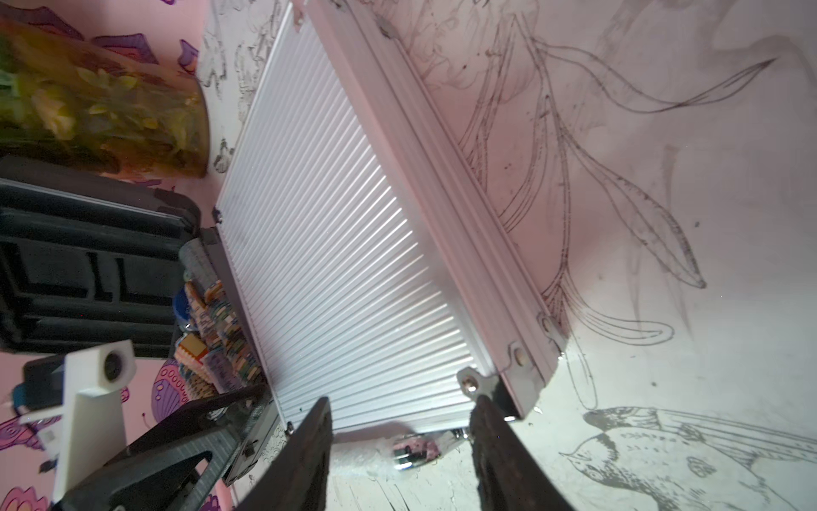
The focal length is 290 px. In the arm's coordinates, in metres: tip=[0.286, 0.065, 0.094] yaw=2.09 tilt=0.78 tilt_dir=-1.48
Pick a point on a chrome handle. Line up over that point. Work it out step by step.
Chrome handle: at (415, 451)
Going straight down, the gripper lands at: (444, 380)
Offset right in the picture ≈ -0.012 m
Offset up in the picture ≈ -0.036 m
Picture right, in the arm's axes = (cos(yaw), sin(yaw)) = (cos(2.09), sin(2.09)) = (-0.496, 0.868)
Picture up, in the arm's axes = (-sin(yaw), cos(yaw)) = (-0.868, -0.496)
Move = offset right × picture right + offset up × picture up = -0.012 × (-0.496, 0.868) + (-0.036) × (-0.868, -0.496) = (0.037, 0.007) m
New position = tip + move = (0.286, 0.065) + (0.037, 0.007) = (0.323, 0.072) m
Distance to move = √(0.037² + 0.007²) = 0.038 m
Lined up to begin with (within 0.02 m)? 0.038 ≥ 0.02, so no
